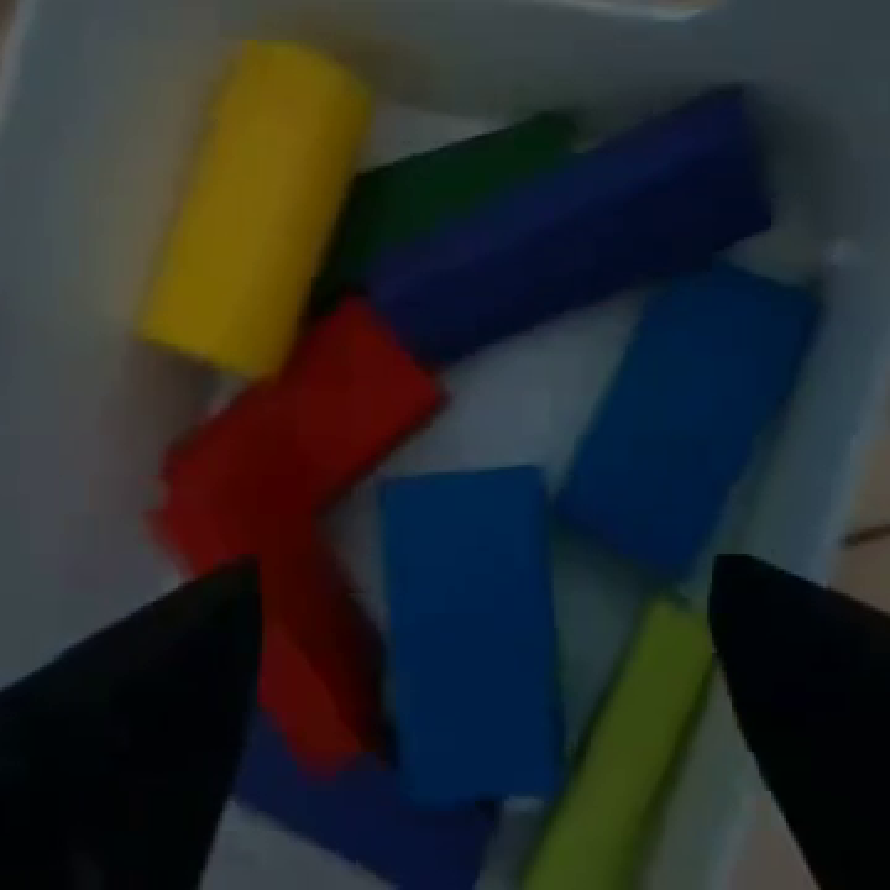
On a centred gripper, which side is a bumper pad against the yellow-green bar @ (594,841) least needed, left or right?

Left.

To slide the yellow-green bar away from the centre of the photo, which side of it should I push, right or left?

Left.

